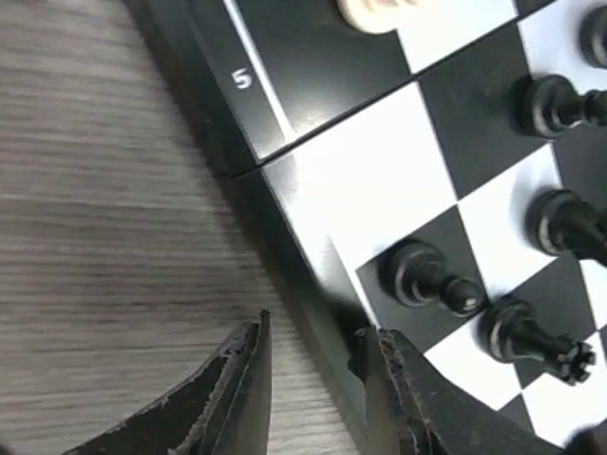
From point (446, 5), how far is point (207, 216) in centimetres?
7.0

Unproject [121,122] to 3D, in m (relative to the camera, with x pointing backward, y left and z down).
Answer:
(-0.134, 0.037, -0.021)

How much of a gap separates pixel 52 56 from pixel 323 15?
0.05 m

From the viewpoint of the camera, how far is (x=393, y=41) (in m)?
0.14

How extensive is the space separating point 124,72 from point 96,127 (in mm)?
12

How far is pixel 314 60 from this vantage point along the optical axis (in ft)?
0.43

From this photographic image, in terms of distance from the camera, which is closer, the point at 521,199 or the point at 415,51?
the point at 415,51

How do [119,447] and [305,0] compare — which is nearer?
[119,447]

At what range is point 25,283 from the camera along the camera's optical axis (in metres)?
0.13

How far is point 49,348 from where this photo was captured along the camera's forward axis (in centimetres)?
13.6

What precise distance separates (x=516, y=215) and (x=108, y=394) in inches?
4.24

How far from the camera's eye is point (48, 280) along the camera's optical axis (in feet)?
0.44

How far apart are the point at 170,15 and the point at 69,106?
0.03m

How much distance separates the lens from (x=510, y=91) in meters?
0.15

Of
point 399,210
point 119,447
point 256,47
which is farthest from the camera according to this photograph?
point 399,210

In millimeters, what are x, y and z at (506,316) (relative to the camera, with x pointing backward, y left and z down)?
(-160, -52, 23)

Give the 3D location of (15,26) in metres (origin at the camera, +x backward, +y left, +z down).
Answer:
(-0.123, 0.053, -0.037)

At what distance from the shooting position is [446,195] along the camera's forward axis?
0.15 metres

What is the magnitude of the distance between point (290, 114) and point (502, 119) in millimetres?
55

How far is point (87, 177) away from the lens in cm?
13.3

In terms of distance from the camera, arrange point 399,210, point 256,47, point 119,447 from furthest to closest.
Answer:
point 399,210, point 256,47, point 119,447

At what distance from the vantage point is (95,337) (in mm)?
140

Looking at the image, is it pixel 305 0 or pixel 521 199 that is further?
pixel 521 199
